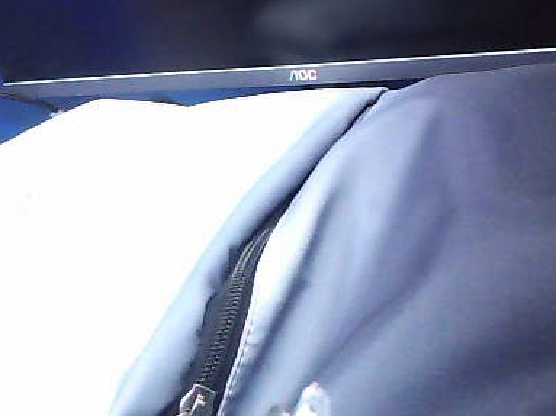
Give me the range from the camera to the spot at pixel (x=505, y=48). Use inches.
The depth is 17.7 in.
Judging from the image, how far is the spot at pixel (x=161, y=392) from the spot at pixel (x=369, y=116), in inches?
I get 5.6 in.
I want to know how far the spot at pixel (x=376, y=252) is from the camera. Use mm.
Maybe 251 mm.
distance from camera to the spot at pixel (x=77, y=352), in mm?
270 mm or so.
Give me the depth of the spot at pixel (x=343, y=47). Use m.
Estimated at 0.502 m.
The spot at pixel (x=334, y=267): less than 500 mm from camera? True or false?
true
